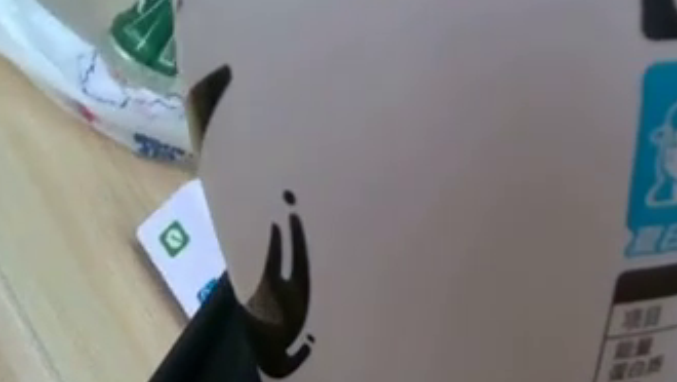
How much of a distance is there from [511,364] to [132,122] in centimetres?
47.1

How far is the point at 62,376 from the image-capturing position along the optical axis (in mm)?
329

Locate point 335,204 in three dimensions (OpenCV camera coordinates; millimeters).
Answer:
(0, 1, 59)

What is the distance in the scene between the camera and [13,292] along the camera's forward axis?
0.350 meters

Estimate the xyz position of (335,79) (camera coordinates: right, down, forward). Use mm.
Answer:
(0, -9, 54)

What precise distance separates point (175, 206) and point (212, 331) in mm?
335

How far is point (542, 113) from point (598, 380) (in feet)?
0.091

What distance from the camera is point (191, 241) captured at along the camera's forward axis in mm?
412

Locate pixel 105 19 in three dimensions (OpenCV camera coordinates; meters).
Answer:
(-0.203, -0.151, 0.646)

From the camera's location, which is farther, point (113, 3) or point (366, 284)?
point (113, 3)

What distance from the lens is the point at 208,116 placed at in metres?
0.066

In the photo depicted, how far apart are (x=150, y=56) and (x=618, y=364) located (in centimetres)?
59.3

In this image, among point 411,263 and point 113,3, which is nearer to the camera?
point 411,263

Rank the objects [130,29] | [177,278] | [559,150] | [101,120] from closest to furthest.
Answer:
[559,150]
[177,278]
[101,120]
[130,29]

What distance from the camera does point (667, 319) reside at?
0.058m

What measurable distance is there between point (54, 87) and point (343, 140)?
46.2 centimetres

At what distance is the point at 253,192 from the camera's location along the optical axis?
0.064 meters

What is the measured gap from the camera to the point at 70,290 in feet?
1.229

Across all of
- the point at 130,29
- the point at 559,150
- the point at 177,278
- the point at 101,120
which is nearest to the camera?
the point at 559,150

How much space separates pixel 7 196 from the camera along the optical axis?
40.0 cm

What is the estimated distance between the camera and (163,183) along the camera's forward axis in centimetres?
51.9

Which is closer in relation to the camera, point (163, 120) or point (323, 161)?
point (323, 161)
